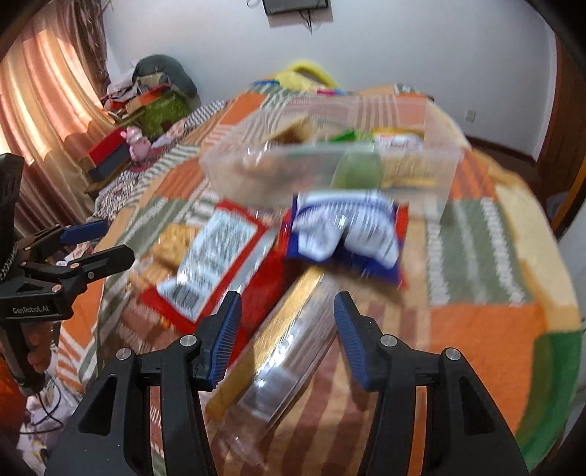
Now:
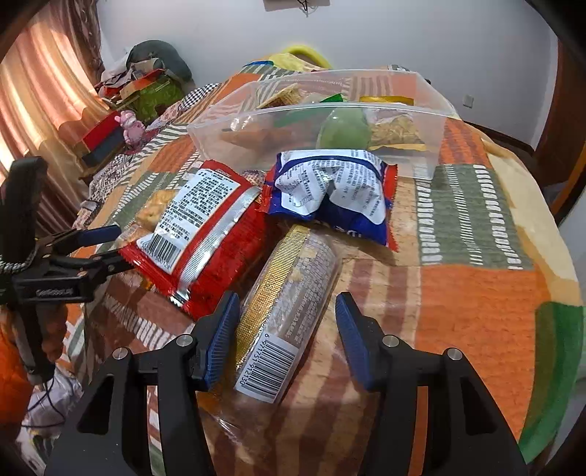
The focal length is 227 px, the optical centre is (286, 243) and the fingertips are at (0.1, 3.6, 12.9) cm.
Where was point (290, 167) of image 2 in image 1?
[307, 212]
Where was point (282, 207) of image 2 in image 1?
[299, 253]
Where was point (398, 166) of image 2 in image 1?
[409, 203]
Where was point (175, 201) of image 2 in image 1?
[195, 245]
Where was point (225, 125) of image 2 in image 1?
[238, 159]
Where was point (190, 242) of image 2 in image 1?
[213, 292]
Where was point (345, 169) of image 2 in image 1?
[359, 213]
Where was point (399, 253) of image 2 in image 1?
[409, 294]
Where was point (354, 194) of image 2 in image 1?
[368, 238]
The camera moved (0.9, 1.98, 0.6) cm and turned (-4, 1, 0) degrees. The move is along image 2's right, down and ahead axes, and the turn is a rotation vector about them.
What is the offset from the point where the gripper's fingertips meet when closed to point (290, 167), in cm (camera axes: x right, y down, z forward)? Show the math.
In image 1: (307, 212)
Lens distortion: too large to triangulate
Depth ≈ 14.9 cm
Right of the camera ≈ 0.3 cm
Down from the camera ≈ -5.2 cm
Offset = (right, down, depth) − fingertips = (0.3, -5.2, 14.9) − (0.1, 3.6, 12.9) = (0.2, -8.8, 2.0) cm
Between the fingers? no
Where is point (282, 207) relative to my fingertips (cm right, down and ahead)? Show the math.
In image 1: (299, 253)
Lens distortion: small
With the camera's turn undone = (299, 253) rotated by (4, -1, 0) degrees = (295, 237)
Shift in y = 237 − 207 = 30 px
Pixels from centre = 237 − 243 = -6 px
Depth = (focal length × move down − pixels from centre × move ahead) ÷ shift = (227 × 1.98 − (-6) × 0.6) ÷ 30 = (449.46 − (-3.6)) ÷ 30 = 453.06 ÷ 30 = 15.1 cm
Right of the camera = (x − centre x) × depth ÷ focal length = (282 − 286) × 15.1 ÷ 227 = -0.3 cm
Down from the camera = (y − centre y) × depth ÷ focal length = (207 − 243) × 15.1 ÷ 227 = -2.4 cm
Offset = (right, down, depth) − fingertips = (-0.3, -2.4, 15.1) − (0.1, 3.6, 12.9) = (-0.4, -6.0, 2.2) cm
Between the fingers? no
